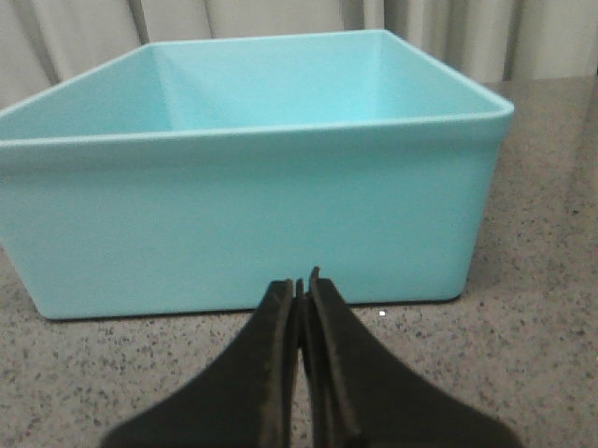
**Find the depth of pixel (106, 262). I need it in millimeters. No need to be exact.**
215 millimetres

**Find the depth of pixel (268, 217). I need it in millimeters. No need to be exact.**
203 millimetres

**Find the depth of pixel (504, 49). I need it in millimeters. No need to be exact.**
658 millimetres

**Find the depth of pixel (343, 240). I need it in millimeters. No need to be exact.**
210 millimetres

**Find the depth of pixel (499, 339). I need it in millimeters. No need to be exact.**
209 millimetres

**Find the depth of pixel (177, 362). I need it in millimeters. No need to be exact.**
208 millimetres

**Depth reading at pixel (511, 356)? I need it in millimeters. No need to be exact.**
199 millimetres

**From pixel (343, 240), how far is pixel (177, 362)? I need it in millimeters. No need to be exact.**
93 millimetres

